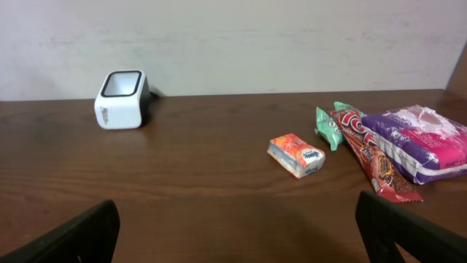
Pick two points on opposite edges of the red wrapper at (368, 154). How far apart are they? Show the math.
Actual size ≈ 16.1 cm
Endpoints: (337, 111), (403, 201)
Size in the image = √((403 - 337)² + (201 - 111)²) = 112 px
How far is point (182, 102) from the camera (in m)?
0.585
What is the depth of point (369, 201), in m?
0.087
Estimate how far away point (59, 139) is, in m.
0.457
